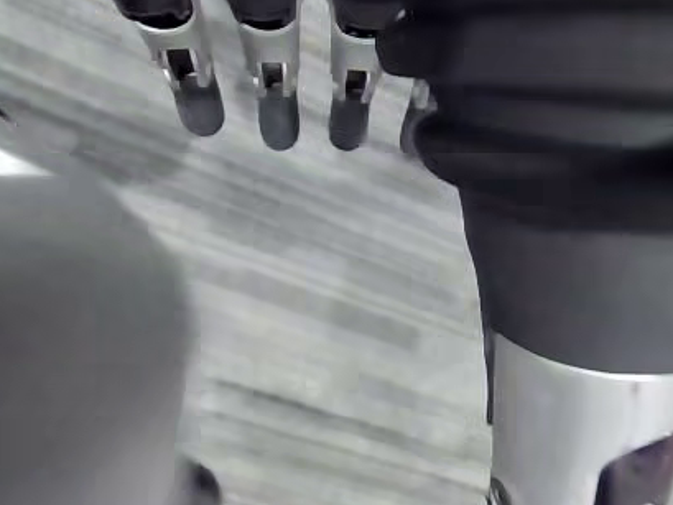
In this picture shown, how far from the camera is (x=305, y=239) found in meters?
0.599

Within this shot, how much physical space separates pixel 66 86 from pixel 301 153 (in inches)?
10.37

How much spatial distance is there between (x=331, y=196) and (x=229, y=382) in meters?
0.252

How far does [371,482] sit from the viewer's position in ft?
2.086

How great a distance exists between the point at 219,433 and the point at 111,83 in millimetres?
415

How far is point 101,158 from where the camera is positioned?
0.536 m

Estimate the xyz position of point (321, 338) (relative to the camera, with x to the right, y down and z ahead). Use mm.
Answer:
(-17, 105, 610)

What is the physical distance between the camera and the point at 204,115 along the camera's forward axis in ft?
0.553

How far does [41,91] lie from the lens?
0.517 meters

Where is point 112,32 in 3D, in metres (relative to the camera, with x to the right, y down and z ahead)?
(-0.242, -0.239, 0.533)

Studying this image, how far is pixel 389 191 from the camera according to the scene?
62.4cm

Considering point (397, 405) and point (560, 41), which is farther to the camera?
point (397, 405)

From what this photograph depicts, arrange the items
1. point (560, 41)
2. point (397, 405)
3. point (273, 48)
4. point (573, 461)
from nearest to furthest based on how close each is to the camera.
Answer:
point (560, 41), point (573, 461), point (273, 48), point (397, 405)

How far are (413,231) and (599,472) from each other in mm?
556

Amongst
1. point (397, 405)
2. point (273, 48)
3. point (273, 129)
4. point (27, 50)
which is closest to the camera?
point (273, 48)

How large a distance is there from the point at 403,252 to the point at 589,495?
0.548 meters

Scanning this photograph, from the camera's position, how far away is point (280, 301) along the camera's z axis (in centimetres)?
59.5

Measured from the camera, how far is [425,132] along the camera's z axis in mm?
77

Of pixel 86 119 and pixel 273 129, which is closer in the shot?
pixel 273 129

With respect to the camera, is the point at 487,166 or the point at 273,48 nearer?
the point at 487,166

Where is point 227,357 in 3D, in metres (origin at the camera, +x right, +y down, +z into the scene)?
(-0.127, 0.123, 0.582)

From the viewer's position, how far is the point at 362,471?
632 millimetres

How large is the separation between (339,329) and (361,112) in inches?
17.88
